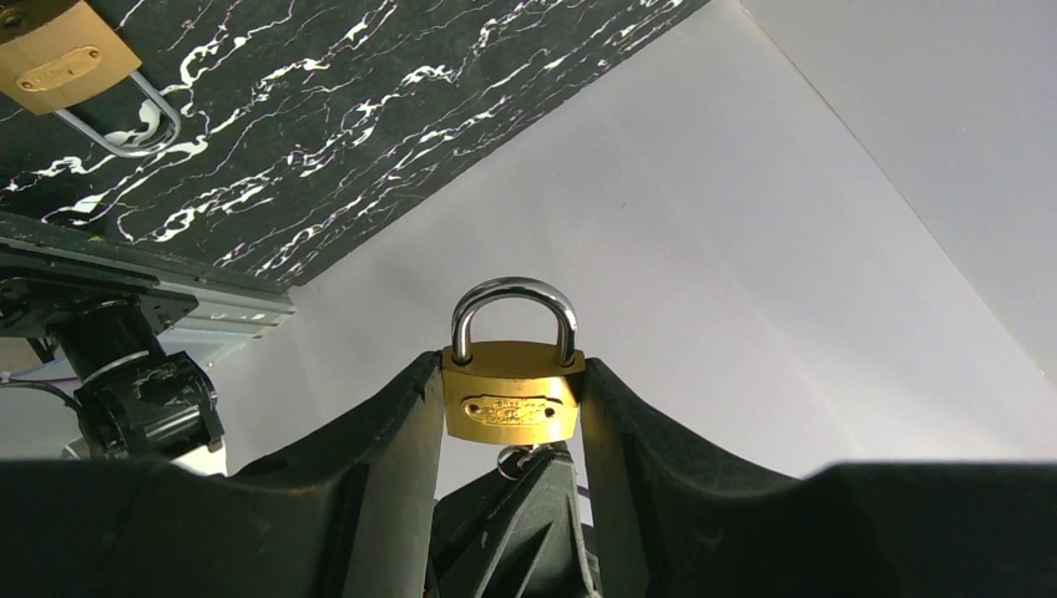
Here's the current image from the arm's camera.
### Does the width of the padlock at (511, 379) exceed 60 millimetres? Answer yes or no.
no

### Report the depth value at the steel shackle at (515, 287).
About 141 millimetres from the camera.

